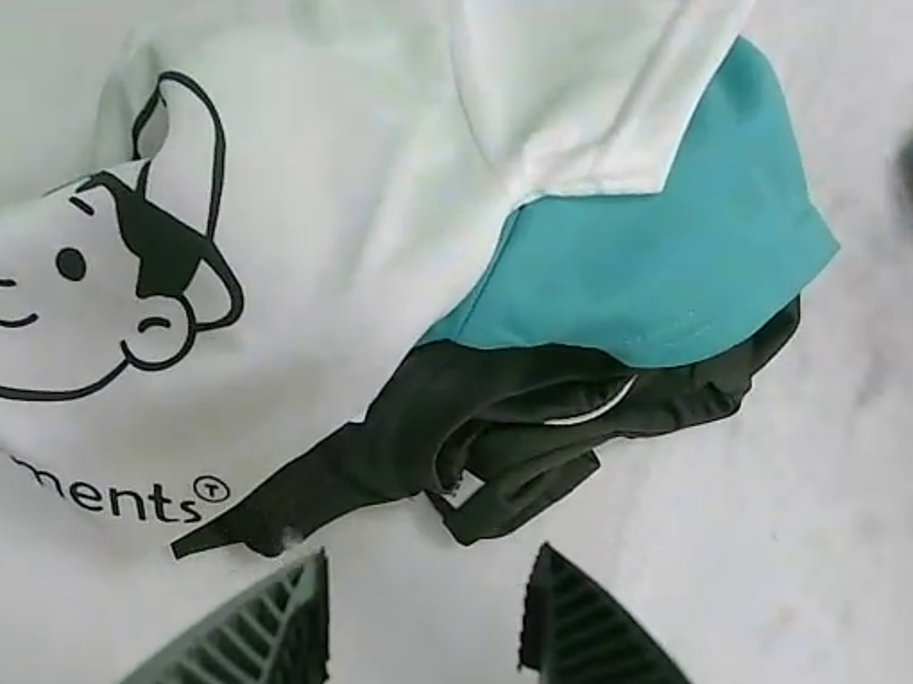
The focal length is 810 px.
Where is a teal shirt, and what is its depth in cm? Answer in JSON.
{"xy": [641, 246], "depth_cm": 22.1}
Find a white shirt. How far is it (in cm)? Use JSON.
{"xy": [303, 210], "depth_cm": 22.5}
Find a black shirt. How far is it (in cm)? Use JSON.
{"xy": [516, 427], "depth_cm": 26.2}
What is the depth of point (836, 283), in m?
0.269
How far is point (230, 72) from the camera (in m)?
0.233
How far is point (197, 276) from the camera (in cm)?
22.8
